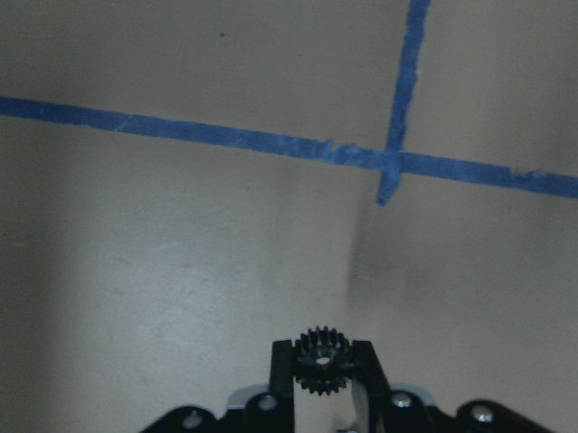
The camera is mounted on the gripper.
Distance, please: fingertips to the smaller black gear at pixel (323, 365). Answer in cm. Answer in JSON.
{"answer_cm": 1.0}

